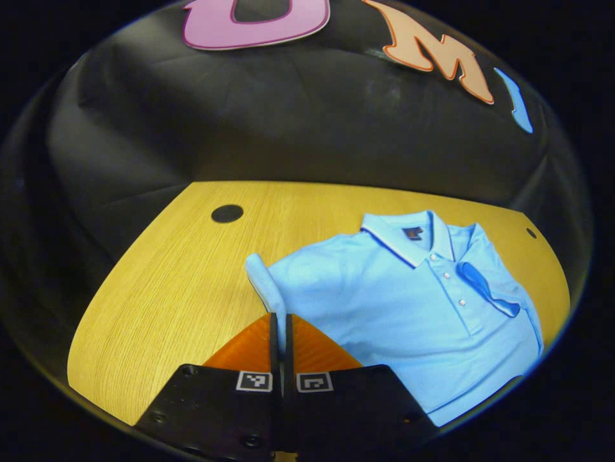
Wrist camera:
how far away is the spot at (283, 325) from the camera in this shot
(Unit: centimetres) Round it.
It's 12 centimetres away.
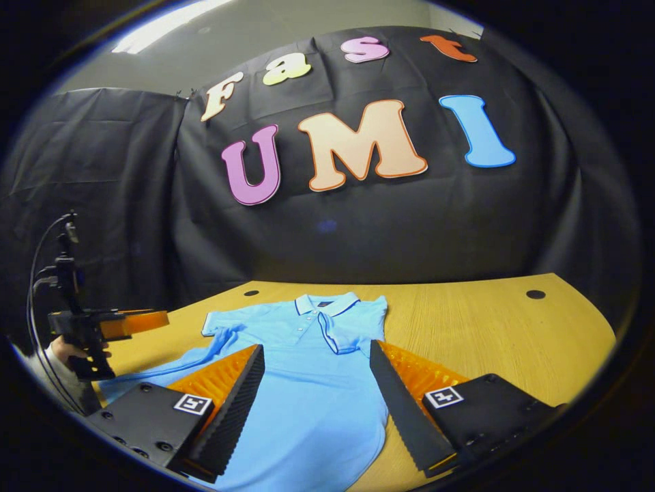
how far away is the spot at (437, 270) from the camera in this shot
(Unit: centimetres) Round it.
It's 59 centimetres away.
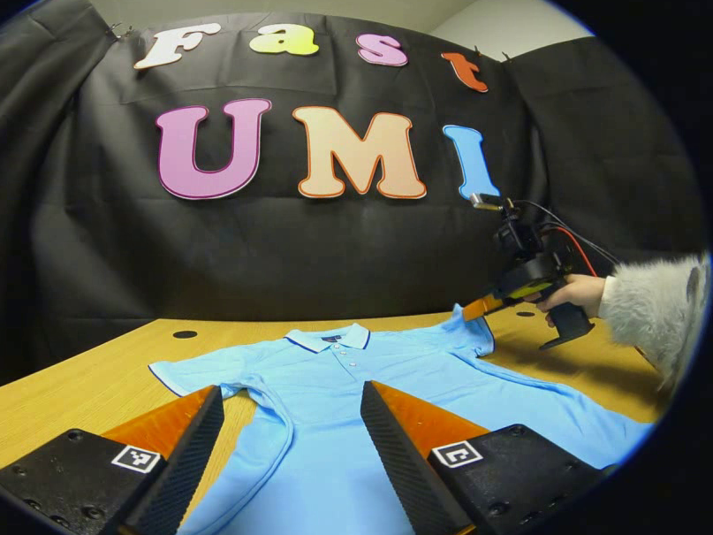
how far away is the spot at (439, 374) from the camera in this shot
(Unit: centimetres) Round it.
It's 34 centimetres away.
